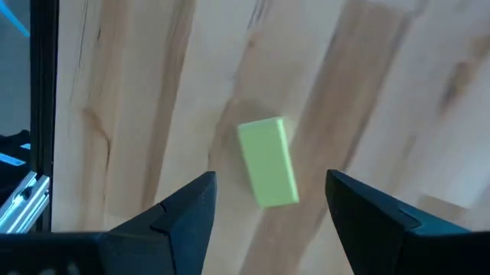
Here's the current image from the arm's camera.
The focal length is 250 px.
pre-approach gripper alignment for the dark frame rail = left by 0.18 meters and up by 0.00 meters
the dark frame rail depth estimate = 0.20 meters
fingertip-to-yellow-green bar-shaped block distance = 0.07 meters
